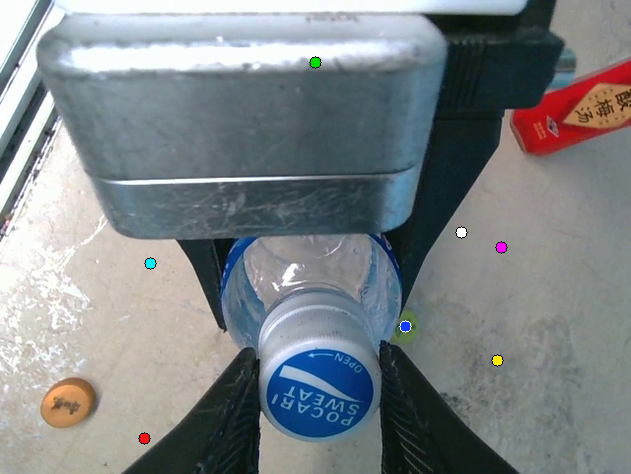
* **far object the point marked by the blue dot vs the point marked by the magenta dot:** The point marked by the magenta dot.
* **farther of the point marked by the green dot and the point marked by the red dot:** The point marked by the red dot.
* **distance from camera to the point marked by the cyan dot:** 28.8 cm.
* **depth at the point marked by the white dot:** 38.7 cm.
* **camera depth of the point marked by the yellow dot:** 39.6 cm.
